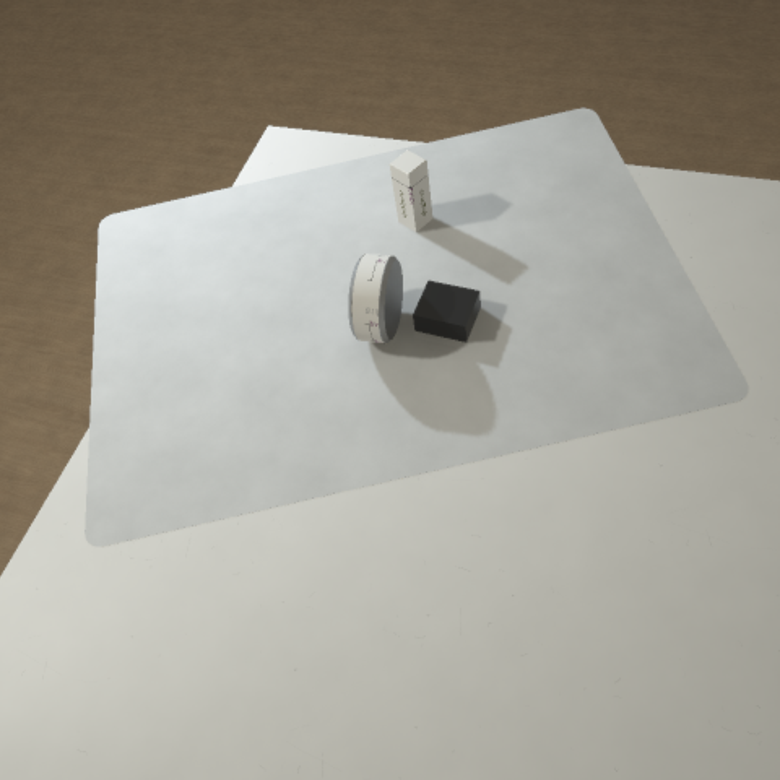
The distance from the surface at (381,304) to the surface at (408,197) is 166 millimeters.
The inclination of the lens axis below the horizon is 56°.
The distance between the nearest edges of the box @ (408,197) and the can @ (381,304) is 89 millimeters.
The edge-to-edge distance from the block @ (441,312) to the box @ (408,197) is 95 millimeters.
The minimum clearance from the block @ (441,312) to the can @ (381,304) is 17 millimeters.
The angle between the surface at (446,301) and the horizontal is 0°.
